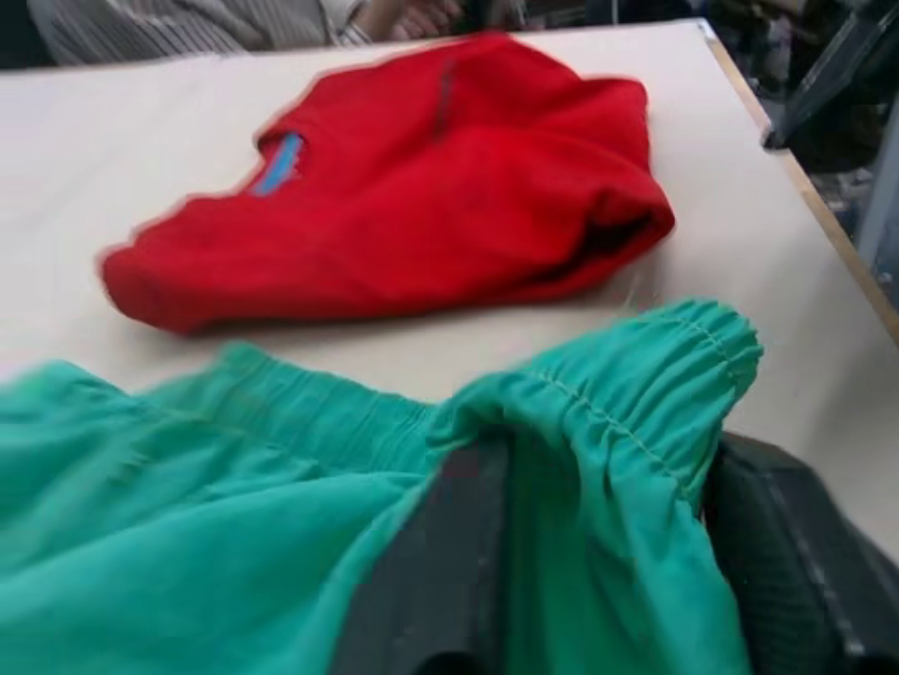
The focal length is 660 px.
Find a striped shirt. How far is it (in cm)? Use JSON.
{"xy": [83, 30], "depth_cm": 79.6}
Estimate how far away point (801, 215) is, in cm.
31.5
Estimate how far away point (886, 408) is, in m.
0.218
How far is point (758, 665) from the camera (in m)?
0.065
